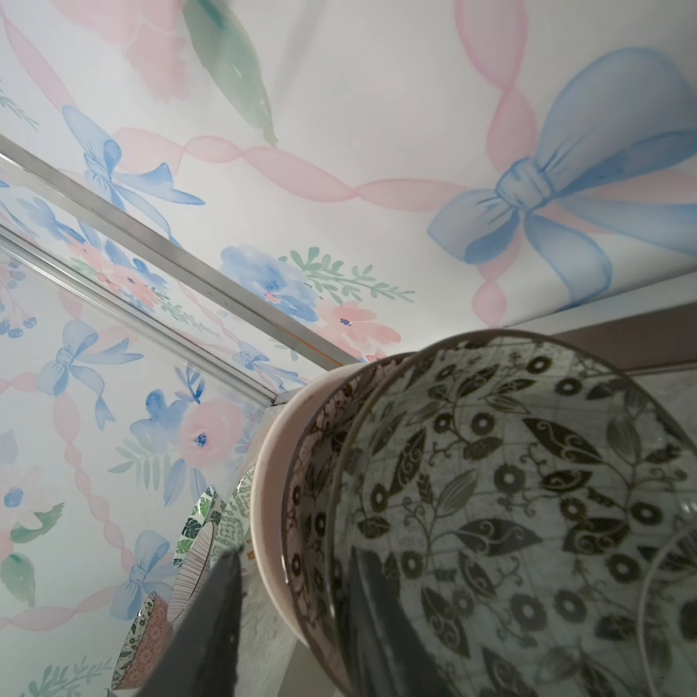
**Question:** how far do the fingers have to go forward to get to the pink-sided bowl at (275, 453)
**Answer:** 64 millimeters.

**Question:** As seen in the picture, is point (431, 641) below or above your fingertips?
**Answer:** Below.

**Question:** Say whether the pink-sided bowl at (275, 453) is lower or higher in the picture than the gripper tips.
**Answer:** Higher.

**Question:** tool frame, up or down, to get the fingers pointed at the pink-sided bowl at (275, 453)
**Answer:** Down.

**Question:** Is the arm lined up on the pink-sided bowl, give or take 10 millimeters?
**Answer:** No.

